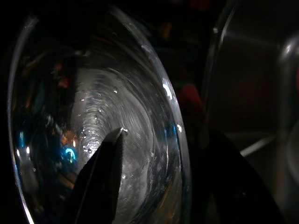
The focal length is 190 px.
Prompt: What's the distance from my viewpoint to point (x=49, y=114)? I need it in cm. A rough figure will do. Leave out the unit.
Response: 16

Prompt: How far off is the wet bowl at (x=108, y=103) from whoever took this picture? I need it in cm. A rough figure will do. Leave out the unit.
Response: 15

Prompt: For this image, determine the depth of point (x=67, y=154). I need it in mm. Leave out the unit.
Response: 161

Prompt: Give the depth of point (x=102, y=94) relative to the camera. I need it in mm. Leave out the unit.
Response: 150

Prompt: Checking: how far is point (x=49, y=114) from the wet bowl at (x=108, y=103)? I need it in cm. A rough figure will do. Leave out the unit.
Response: 6

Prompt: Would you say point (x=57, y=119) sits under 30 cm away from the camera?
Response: yes

